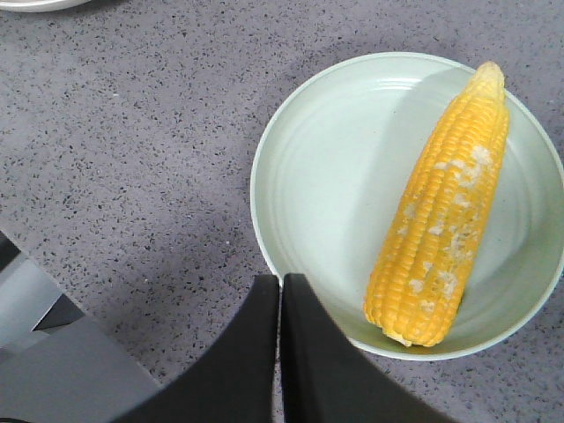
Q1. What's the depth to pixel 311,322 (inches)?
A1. The camera is 3.5in from pixel 311,322.

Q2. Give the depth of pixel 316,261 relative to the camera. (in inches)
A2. It's roughly 10.6in from the lens.

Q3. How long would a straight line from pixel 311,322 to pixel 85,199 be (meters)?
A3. 0.242m or so.

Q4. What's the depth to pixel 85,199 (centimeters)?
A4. Roughly 29.0cm from the viewpoint.

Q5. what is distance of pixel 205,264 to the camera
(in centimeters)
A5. That's 27.8cm.

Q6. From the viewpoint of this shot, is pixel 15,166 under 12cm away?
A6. No.

